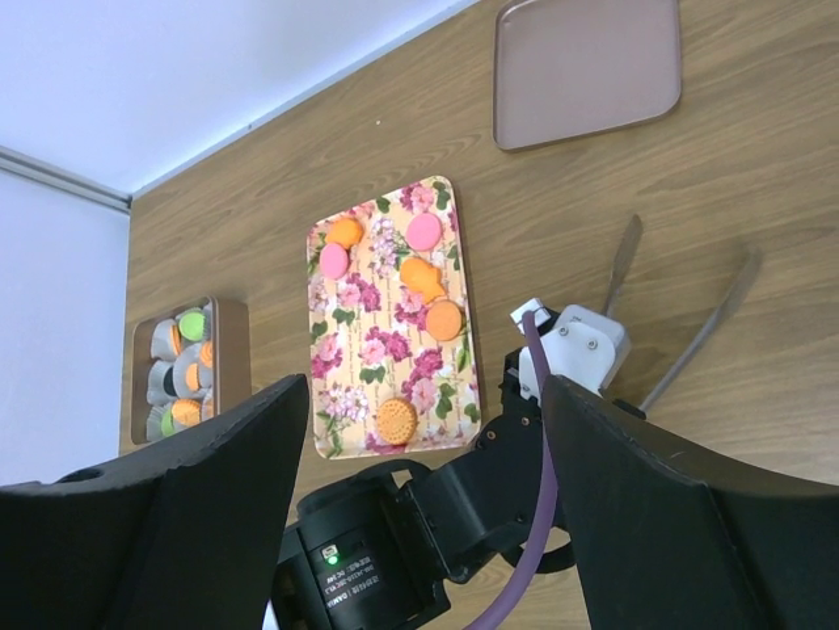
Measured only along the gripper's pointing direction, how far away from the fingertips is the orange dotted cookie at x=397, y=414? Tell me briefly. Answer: About 18.5 cm.
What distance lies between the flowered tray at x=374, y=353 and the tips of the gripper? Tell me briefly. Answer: About 44.5 cm straight-line.
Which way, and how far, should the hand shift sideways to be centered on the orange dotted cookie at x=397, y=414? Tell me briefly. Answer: Roughly 2.8 cm left.
